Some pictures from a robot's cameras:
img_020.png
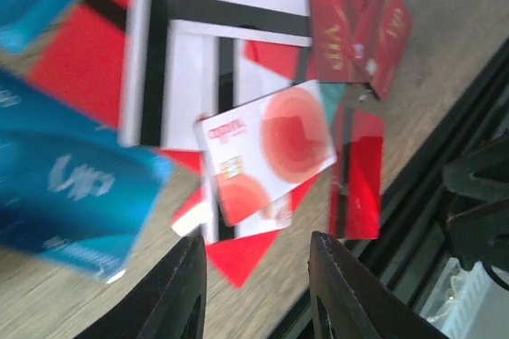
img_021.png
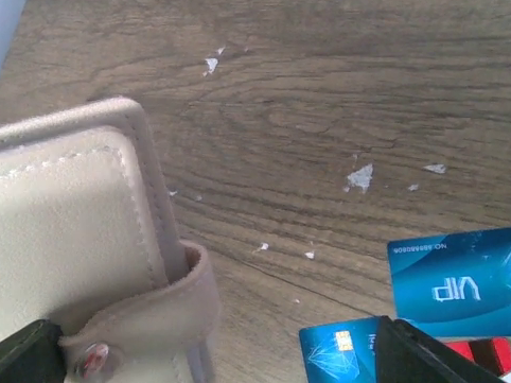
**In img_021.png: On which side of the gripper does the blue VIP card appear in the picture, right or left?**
right

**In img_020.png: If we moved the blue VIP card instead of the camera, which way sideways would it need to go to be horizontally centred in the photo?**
right

